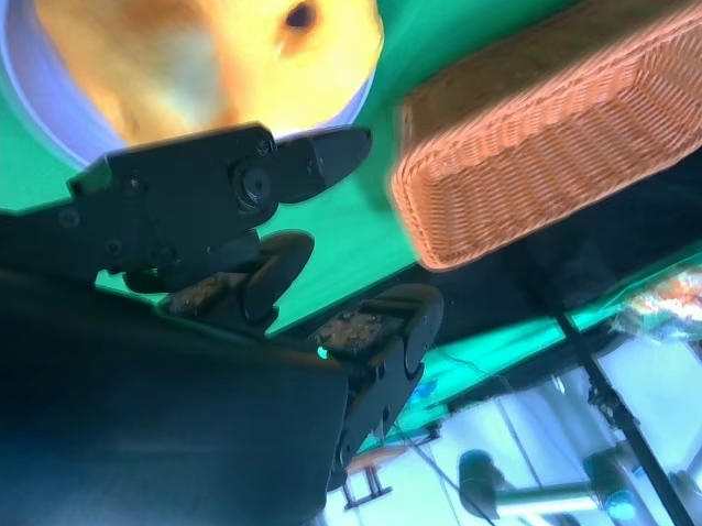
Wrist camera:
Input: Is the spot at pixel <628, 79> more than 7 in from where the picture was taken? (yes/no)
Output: Yes.
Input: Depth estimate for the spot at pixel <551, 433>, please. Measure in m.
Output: Looks like 1.691 m.
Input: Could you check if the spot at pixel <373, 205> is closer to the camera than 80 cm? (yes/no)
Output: Yes.
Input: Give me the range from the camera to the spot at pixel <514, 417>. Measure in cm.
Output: Maybe 176.2 cm.
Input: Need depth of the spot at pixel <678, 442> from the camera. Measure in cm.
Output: Around 155.2 cm.
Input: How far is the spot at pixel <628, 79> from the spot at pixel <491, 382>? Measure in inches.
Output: 34.9 in or so.
